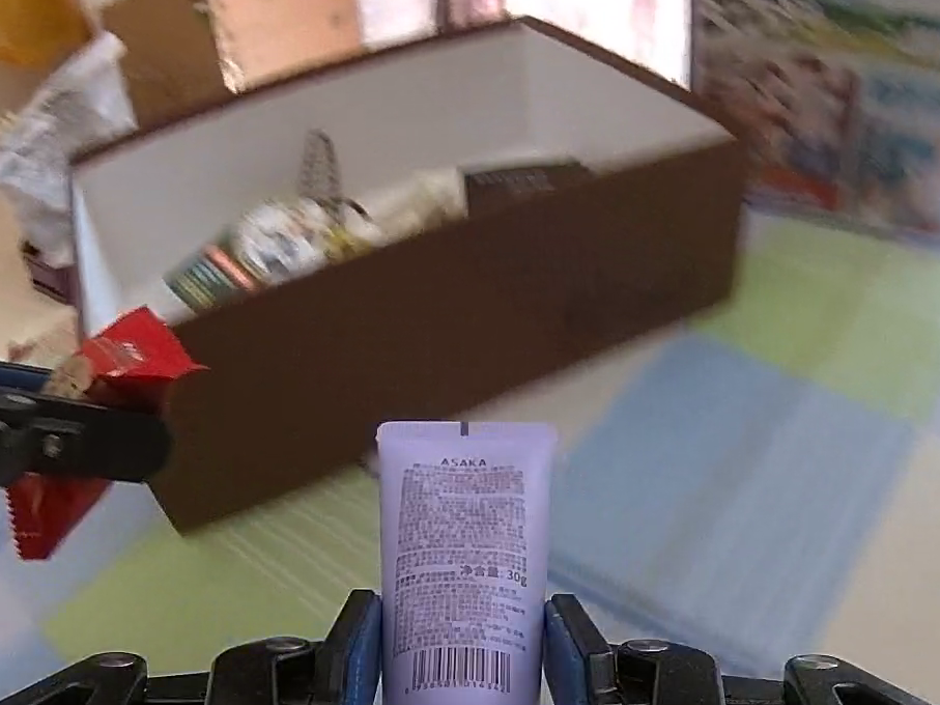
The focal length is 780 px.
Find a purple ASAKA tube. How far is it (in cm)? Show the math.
Location: (465, 539)
Edges: (382, 624), (543, 624)
Apparent span = 543 - 382 = 161 px
True span ≈ 2.6 cm
Distance from the camera = focal length · true span / apparent span = 780 · 2.6 / 161 = 12.6 cm
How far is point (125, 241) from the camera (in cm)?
49.0
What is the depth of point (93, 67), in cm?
101.8
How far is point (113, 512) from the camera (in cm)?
37.4
